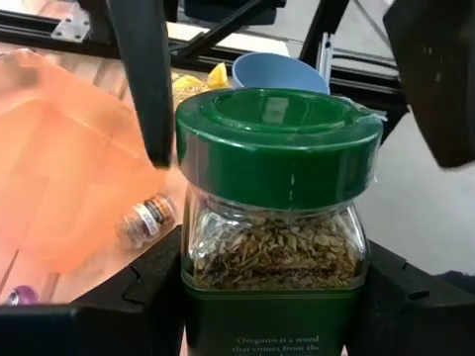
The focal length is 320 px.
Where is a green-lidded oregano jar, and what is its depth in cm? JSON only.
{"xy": [277, 144], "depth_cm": 5.4}
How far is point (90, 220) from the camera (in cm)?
34.3
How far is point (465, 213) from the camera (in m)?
1.766
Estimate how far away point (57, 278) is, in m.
0.297
